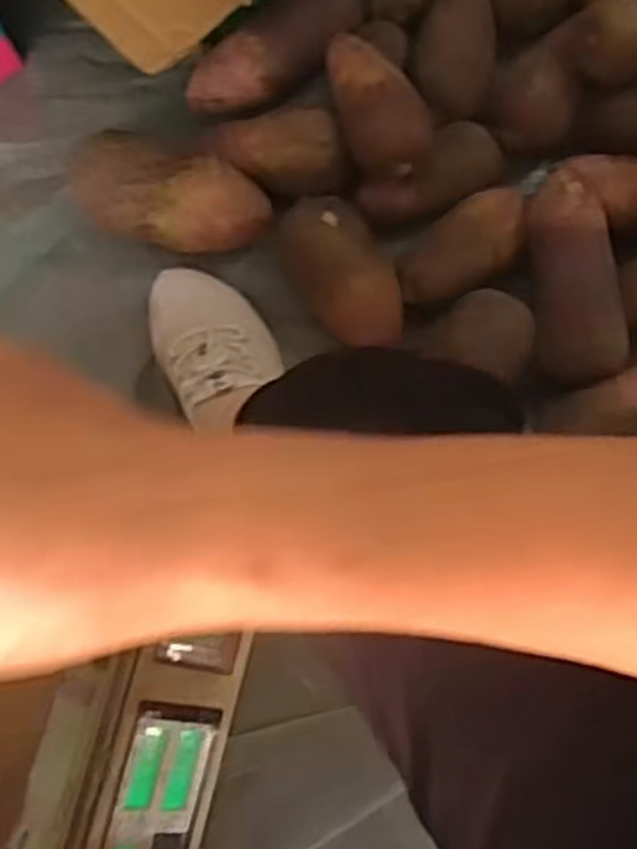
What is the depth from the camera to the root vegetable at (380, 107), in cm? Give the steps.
Opposite edges: (352, 34), (400, 178)
Real size across the view ≈ 12.6 cm
Size in the image = √((400 − 352)² + (178 − 34)²) = 152 px
Focal length ≈ 870 px
Distance = focal length × real size / size in the image = 870 × 12.6 / 152 = 72.1 cm
